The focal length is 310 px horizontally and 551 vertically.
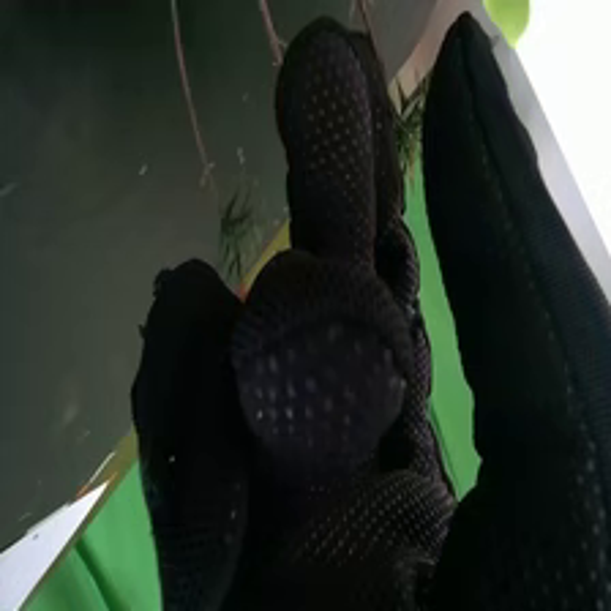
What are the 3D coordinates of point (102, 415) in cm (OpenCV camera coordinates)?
(-15.0, 4.6, 22.2)

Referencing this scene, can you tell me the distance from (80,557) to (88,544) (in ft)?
0.116

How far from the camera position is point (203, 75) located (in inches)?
4.76

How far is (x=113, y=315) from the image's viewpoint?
162 millimetres

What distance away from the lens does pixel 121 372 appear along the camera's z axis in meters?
0.208

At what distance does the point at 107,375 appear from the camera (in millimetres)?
194

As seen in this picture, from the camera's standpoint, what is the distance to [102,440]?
0.250 metres

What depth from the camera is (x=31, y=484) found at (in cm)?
19.1

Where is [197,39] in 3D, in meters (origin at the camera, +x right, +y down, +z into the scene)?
(-0.040, -0.053, 0.110)

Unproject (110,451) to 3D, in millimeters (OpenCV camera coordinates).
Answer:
(-185, 78, 286)

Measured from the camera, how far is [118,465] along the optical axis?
0.338 meters

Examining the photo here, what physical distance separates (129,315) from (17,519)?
125 millimetres

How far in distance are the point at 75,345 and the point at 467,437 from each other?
145.8 cm

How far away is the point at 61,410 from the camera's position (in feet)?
0.568

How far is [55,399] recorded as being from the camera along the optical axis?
0.163 metres
